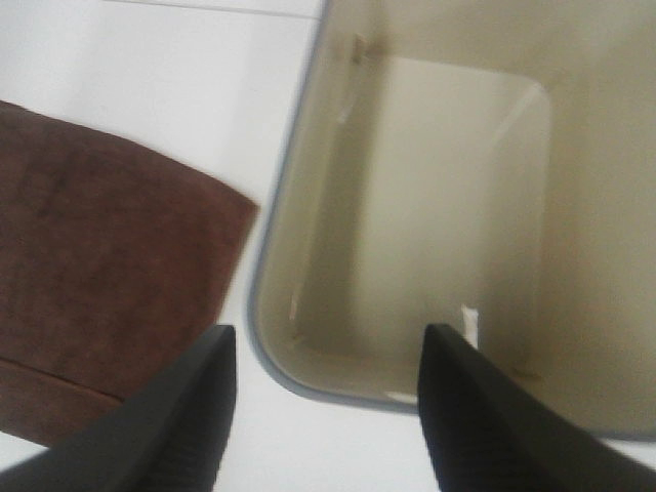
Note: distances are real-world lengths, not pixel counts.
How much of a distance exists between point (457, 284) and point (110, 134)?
0.322m

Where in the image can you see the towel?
(93, 257)

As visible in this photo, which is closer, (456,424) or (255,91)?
(456,424)

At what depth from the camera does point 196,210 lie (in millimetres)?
422

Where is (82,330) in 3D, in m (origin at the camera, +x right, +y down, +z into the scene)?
(-0.191, 0.079, 0.401)

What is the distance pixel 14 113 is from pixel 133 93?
0.101m

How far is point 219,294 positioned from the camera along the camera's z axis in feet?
1.327

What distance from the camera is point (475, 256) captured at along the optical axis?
43.7cm

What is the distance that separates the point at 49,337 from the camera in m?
0.400

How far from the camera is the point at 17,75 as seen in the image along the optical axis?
481 millimetres

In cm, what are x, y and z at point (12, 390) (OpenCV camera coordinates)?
(-23.4, 12.0, 38.4)

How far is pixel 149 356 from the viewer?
39.4 centimetres

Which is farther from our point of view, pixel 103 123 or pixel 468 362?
pixel 103 123

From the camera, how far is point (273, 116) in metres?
0.455

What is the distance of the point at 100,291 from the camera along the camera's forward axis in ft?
1.342

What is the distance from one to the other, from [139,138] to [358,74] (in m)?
0.206

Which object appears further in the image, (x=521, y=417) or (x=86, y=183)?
(x=86, y=183)

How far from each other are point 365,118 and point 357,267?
141mm
